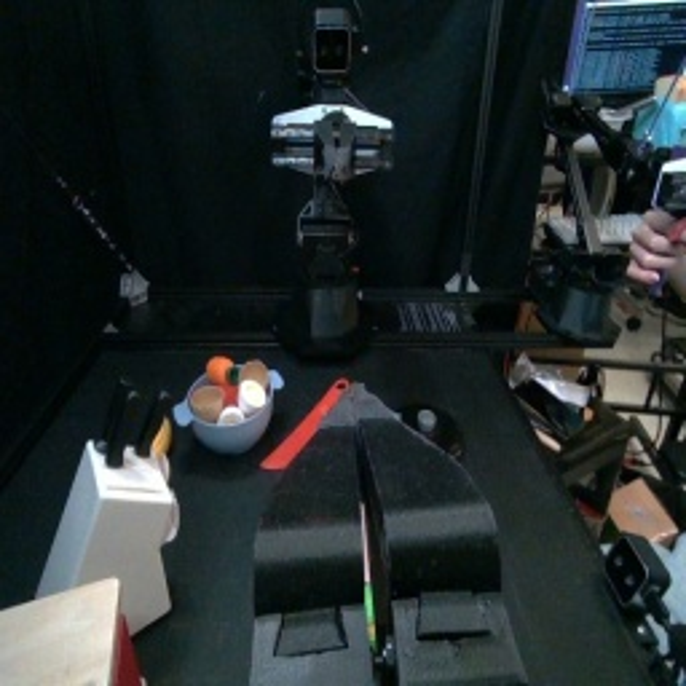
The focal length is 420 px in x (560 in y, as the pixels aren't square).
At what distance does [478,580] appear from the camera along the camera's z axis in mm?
72

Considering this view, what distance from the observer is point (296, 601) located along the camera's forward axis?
0.071 metres

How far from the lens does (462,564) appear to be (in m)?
0.071
